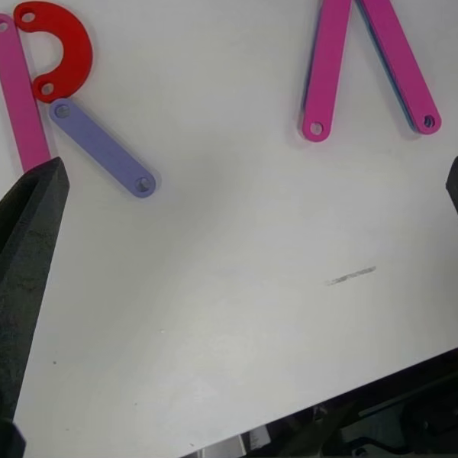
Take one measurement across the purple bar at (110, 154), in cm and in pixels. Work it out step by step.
Actual span: about 8.9 cm
Opposite edges: (54, 102), (152, 193)
Span in the image = sqrt((152 - 54)^2 + (193 - 102)^2) = 134 px
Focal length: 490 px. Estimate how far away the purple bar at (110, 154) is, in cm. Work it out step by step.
Distance = focal length * actual span / span in the image = 490 * 8.9 / 134 = 32.5 cm
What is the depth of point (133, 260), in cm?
32.6
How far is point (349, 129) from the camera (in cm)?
35.7
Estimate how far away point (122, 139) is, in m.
0.33
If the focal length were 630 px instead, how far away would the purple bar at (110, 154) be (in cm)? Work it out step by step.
Distance = focal length * actual span / span in the image = 630 * 8.9 / 134 = 41.8 cm
